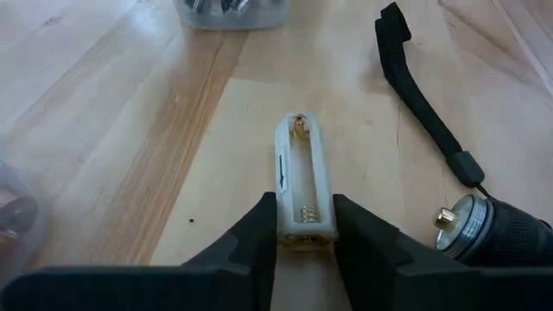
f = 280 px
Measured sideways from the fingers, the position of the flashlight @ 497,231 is 6.1cm right.
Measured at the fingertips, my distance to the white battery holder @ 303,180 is 1.2cm.
